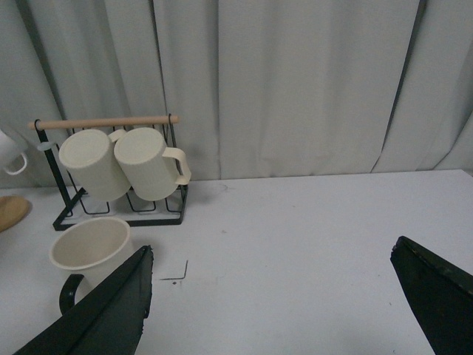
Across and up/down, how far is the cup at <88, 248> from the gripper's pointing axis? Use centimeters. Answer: 22 to the left; 22 down
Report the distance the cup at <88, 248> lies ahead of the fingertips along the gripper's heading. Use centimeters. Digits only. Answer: 23
